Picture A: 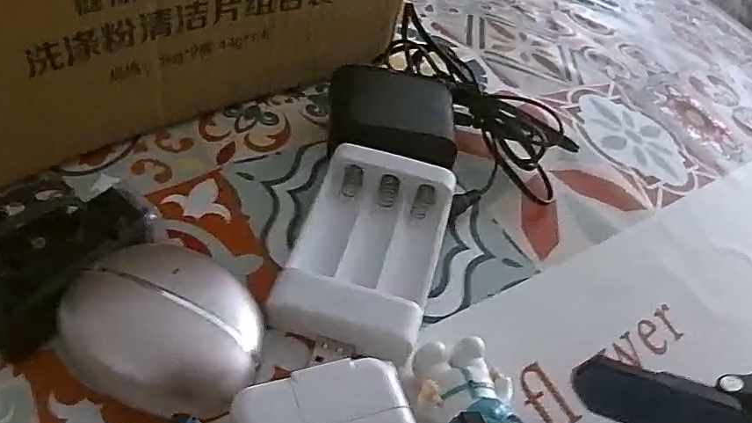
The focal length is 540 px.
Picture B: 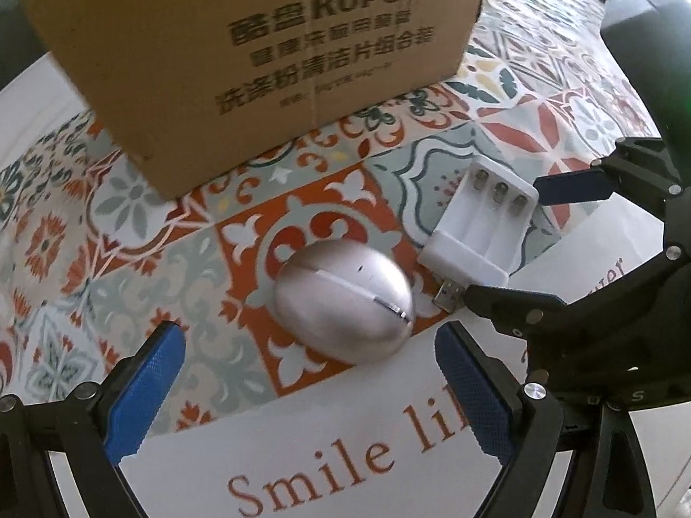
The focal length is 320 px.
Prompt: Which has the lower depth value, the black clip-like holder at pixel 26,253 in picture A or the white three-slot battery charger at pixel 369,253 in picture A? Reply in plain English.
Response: The nearer one is the black clip-like holder.

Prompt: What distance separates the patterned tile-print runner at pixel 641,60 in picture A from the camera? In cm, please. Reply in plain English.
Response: 34.5 cm or so.

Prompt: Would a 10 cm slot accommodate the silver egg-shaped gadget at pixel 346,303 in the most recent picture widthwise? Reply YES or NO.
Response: YES.

